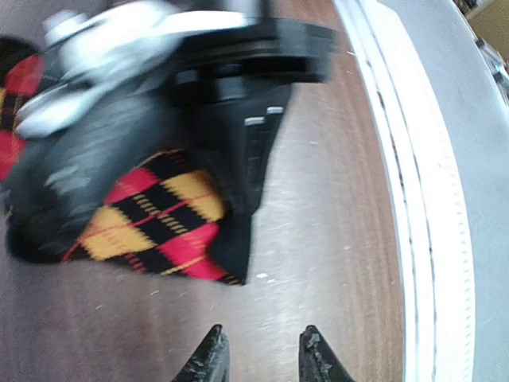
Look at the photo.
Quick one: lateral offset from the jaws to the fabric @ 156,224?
left 6.3 cm

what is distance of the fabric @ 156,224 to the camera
around 14.8 cm

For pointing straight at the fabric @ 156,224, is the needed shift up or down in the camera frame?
up

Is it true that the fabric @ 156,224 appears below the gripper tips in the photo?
no

